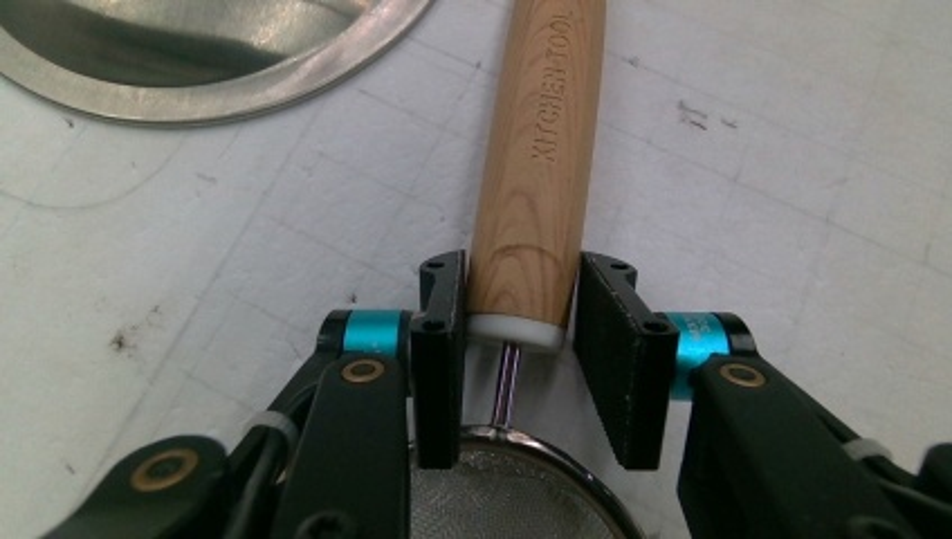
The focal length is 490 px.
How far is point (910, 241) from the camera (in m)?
0.12
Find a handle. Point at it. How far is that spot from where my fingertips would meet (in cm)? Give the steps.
Where the fingertips would meet: pixel (520, 297), depth ≈ 11.2 cm
Handle: pixel (526, 241), depth ≈ 9.3 cm
Ahead = object depth - fingertip depth = 9.3 - 11.2 = -1.9 cm
Right of the fingertips ≈ -0.1 cm
Down from the fingertips ≈ -1.2 cm
Straight-line distance = sqrt(ahead^2 + right^2 + down^2) = sqrt((-1.9)^2 + (-0.1)^2 + (-1.2)^2) = 2.2 cm
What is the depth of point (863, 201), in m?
0.12
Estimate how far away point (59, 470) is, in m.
0.10
